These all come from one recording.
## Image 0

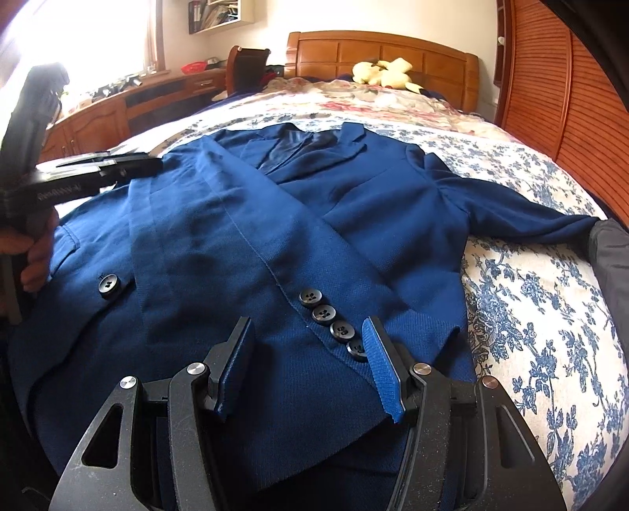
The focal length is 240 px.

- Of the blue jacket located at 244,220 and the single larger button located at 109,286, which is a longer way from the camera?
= blue jacket
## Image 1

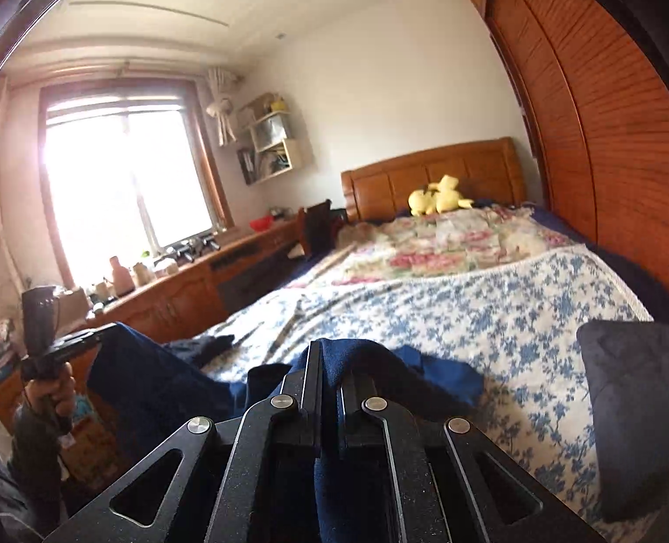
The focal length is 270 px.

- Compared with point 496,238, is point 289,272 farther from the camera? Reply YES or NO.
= YES
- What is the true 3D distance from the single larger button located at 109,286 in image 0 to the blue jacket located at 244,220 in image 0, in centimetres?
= 12.4
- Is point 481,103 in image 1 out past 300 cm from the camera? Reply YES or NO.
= NO
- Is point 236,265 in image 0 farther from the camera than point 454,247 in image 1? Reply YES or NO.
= NO
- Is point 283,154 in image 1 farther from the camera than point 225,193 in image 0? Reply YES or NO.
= YES
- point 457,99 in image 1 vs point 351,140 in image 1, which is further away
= point 351,140 in image 1
